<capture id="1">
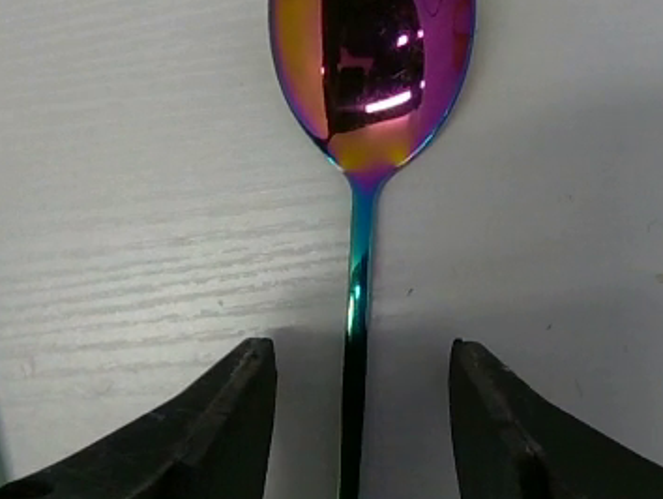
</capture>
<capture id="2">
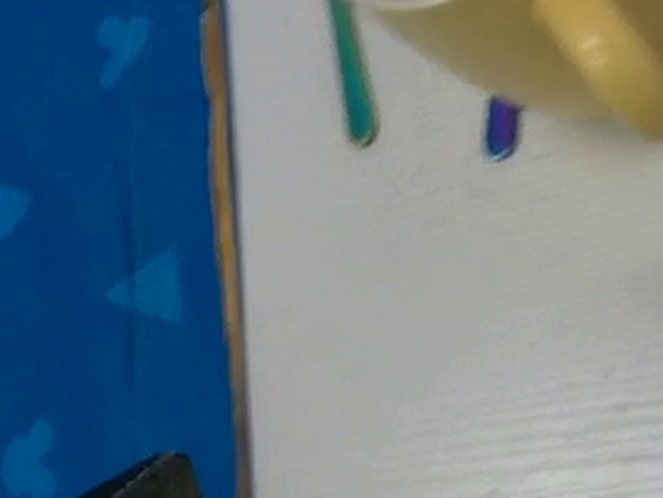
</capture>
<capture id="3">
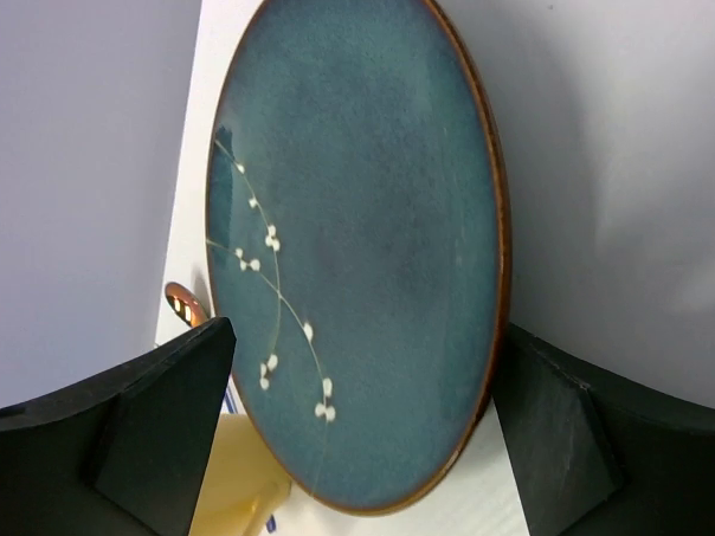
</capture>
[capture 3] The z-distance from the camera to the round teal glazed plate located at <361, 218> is 18.8 centimeters.
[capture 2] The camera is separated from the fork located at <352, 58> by 35.6 centimeters.
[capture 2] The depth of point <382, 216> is 33.2 centimeters.
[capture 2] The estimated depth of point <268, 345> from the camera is 34.7 centimeters.
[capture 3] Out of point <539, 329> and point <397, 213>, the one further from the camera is point <397, 213>.
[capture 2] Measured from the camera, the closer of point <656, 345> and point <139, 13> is point <656, 345>.
